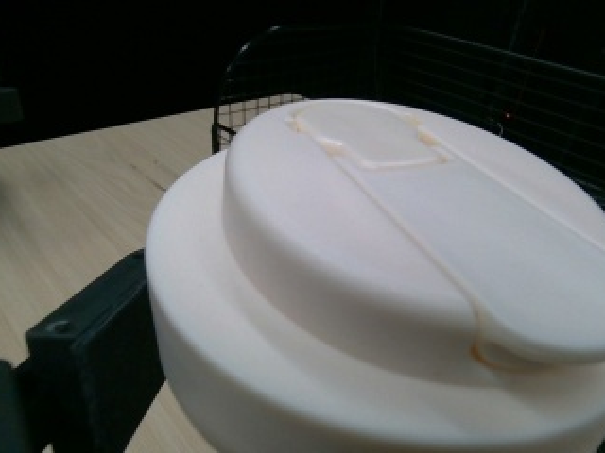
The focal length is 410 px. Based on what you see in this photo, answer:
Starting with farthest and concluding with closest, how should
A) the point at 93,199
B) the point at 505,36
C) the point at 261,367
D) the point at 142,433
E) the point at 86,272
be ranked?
the point at 505,36, the point at 93,199, the point at 86,272, the point at 142,433, the point at 261,367

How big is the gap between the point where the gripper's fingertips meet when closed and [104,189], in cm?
37.9

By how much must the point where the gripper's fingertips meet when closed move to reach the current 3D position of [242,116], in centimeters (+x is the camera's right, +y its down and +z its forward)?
(-10.3, -16.9, 49.8)

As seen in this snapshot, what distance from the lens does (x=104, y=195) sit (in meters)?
0.414

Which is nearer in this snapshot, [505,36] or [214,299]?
[214,299]

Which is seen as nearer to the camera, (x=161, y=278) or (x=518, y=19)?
(x=161, y=278)

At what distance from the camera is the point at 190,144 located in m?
0.524

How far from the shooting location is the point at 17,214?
379 mm

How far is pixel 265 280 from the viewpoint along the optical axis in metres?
0.061

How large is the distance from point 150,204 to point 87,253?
8.1 centimetres

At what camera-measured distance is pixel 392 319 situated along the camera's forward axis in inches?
2.06

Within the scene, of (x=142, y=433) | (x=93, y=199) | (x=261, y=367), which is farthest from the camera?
(x=93, y=199)

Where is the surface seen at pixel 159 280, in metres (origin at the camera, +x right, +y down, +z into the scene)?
(-0.022, 0.008, 0.066)

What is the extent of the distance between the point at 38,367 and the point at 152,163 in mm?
442

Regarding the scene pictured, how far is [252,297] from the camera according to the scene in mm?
62

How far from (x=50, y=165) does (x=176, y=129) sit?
15.7 centimetres

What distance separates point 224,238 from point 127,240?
317 millimetres

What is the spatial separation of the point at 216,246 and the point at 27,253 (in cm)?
33.4

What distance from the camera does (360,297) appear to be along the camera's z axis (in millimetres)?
53

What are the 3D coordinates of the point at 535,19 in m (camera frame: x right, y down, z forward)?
(0.895, -0.796, 1.500)

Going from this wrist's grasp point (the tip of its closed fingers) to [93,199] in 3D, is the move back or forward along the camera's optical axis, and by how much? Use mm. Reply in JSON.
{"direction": "forward", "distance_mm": 297}

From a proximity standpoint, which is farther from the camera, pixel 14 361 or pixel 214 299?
pixel 14 361

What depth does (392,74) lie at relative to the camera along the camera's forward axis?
1.674m

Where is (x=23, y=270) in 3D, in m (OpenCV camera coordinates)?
(-0.207, 0.033, 0.321)

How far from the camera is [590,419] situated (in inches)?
2.02

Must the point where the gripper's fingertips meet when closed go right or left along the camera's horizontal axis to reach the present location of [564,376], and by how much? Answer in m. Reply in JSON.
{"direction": "right", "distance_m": 0.019}

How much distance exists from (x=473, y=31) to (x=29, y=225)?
1535mm
